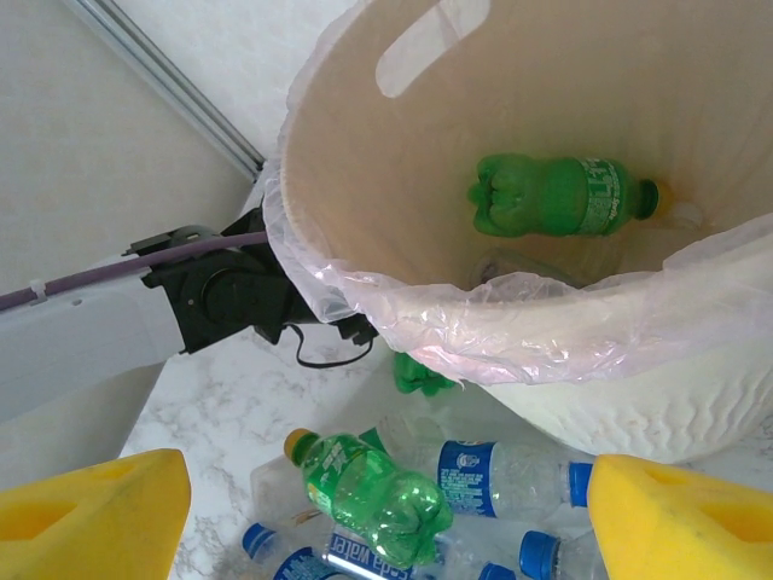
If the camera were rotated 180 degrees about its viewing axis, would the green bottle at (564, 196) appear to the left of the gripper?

Yes

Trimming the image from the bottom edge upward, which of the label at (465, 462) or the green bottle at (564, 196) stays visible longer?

The green bottle

